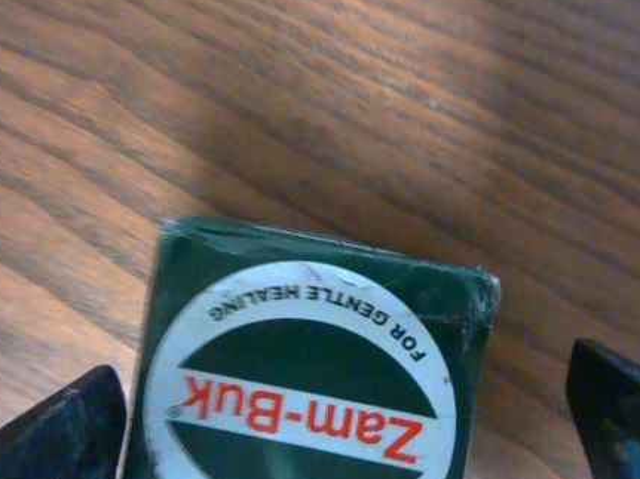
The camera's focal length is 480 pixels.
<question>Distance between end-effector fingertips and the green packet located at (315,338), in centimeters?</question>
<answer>1.7 centimeters.</answer>
